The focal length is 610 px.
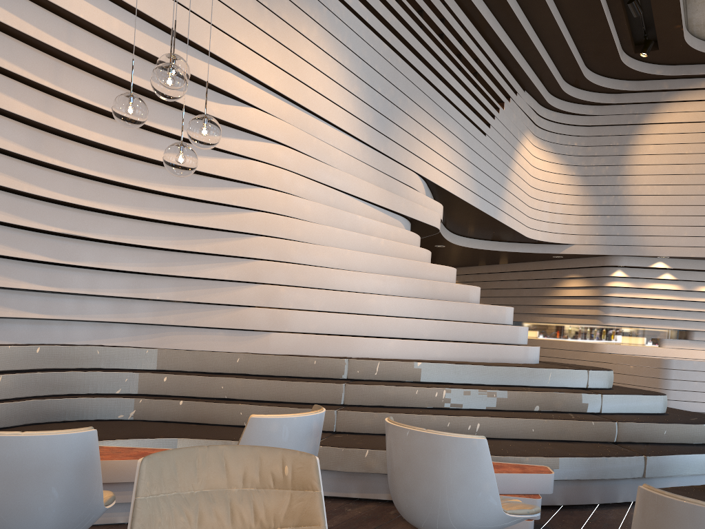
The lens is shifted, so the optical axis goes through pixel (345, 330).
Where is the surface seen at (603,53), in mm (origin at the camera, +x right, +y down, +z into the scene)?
(4151, -4452, 9766)

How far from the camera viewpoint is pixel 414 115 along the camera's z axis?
6.56 metres

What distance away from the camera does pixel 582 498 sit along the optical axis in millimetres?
4263

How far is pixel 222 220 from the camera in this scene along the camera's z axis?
4409 millimetres

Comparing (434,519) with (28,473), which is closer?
(28,473)

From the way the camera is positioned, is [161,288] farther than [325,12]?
No

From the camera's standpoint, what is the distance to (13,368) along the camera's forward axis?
12.7ft

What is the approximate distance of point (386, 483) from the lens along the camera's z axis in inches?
160

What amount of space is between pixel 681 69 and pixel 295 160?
886 cm

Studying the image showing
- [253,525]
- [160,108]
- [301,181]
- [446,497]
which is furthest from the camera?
[301,181]

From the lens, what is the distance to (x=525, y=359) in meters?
5.57

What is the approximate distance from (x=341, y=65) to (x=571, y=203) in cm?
718

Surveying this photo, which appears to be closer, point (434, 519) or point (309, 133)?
point (434, 519)

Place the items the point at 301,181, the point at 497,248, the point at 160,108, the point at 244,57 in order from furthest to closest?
1. the point at 497,248
2. the point at 301,181
3. the point at 244,57
4. the point at 160,108

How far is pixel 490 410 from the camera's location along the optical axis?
4.91m

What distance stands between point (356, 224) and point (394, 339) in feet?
3.84

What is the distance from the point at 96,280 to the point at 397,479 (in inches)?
103

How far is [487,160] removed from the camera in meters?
8.66

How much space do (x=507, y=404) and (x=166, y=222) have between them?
2.96 metres

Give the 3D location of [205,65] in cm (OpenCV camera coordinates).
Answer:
(-92, -173, 397)

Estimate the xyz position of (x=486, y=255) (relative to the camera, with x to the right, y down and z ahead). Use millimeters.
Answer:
(2823, -1501, 12157)

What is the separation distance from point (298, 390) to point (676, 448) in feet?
9.77

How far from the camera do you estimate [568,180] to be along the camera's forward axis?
437 inches
